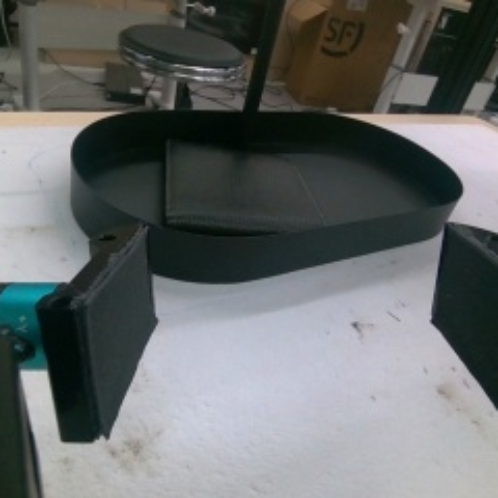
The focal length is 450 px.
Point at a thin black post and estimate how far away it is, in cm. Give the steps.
Location: (467, 61)
Edges: (455, 49), (487, 64)
Span in the image = √((487 − 455)² + (64 − 49)²) = 35 px
True span ≈ 10.7 cm
Depth = focal length × true span / span in the image = 450 × 10.7 / 35 = 137.6 cm
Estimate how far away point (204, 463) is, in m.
0.159
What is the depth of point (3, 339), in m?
0.069
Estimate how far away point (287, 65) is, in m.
2.692
